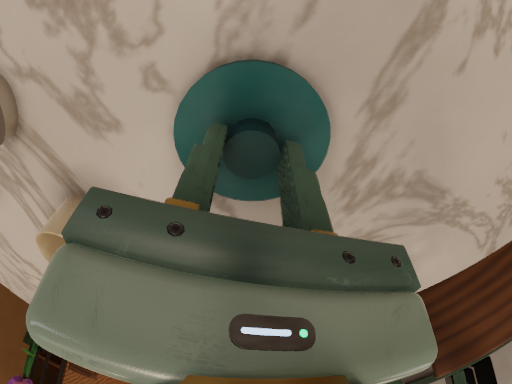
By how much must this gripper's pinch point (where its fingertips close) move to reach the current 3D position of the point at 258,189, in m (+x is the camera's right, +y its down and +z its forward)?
(0.004, 0.027, 0.039)

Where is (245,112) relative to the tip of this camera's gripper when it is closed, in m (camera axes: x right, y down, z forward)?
(-0.005, -0.022, -0.002)

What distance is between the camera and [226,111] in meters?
0.147

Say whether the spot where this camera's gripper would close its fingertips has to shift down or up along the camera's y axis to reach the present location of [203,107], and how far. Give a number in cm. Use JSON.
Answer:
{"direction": "up", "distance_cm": 2.5}

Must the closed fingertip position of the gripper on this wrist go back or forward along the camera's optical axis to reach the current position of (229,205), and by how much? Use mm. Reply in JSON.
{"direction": "forward", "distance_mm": 68}

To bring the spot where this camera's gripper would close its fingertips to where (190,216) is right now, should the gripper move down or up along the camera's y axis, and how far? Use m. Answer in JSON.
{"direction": "down", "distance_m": 0.036}

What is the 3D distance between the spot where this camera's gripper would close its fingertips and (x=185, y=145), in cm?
5.0

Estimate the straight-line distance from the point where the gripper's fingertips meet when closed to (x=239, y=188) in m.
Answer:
0.048

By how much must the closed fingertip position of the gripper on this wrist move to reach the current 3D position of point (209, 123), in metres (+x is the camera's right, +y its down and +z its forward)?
(-0.029, -0.016, 0.003)

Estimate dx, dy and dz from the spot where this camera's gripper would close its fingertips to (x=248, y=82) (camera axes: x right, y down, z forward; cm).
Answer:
(-0.3, -3.7, -1.5)

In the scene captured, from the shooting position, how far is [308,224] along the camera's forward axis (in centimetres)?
9.4

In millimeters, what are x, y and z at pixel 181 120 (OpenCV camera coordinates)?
(-50, -48, 150)

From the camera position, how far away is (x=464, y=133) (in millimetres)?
163

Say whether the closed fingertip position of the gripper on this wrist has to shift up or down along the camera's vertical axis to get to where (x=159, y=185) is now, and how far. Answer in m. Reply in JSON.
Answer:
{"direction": "down", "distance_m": 0.023}

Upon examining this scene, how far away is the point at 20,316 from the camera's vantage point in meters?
1.893

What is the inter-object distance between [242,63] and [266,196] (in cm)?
10.5

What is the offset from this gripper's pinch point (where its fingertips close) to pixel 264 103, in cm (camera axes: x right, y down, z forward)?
(0.7, -2.6, -0.6)

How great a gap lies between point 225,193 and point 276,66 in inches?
4.13

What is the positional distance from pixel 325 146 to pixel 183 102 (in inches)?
3.99

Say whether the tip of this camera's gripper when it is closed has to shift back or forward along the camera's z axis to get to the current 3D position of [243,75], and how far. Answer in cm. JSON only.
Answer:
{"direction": "back", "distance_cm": 1.8}
